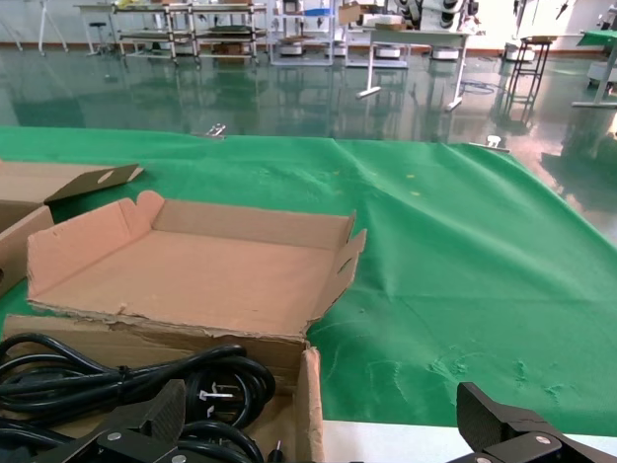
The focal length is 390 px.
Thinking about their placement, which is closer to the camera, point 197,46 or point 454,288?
point 454,288

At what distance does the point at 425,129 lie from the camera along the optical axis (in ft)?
9.204

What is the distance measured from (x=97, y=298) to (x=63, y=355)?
57 millimetres

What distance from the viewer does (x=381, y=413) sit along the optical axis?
0.250 metres

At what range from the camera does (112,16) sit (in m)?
4.757

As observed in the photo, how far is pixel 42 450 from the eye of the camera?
0.220 meters

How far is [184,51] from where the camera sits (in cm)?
482.7

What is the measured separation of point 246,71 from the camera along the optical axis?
4.237 metres

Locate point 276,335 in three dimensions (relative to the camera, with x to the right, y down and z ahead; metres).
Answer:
(-0.020, 0.067, 0.250)

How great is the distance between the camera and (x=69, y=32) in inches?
195.03

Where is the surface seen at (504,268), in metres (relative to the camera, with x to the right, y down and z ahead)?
(0.195, 0.036, 0.382)

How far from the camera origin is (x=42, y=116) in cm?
306.5

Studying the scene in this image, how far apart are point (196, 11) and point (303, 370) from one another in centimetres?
500.2

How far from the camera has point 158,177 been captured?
57.5cm

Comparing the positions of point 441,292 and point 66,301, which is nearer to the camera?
point 66,301

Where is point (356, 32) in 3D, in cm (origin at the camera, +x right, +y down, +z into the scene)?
(38.7, -159.5, 307.9)

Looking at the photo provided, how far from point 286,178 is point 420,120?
263.7 cm

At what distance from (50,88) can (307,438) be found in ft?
15.292

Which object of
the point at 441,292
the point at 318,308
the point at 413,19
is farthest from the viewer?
the point at 413,19

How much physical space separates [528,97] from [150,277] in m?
3.881

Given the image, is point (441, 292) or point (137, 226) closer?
point (441, 292)

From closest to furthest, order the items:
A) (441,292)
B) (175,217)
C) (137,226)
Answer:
(441,292) → (137,226) → (175,217)

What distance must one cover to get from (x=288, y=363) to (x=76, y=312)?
17.0cm
